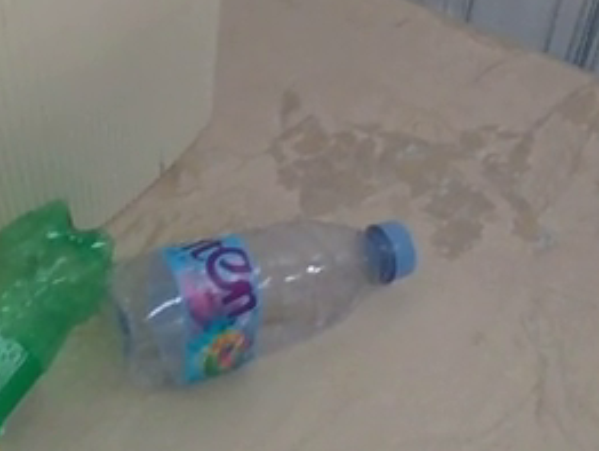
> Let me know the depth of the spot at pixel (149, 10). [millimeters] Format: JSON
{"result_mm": 446}
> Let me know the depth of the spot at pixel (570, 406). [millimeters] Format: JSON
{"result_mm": 455}
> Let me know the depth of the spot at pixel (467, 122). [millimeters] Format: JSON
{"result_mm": 600}
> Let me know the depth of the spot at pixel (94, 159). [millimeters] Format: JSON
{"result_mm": 476}
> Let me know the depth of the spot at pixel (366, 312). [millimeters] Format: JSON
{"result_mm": 489}
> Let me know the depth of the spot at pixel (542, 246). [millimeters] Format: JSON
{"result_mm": 526}
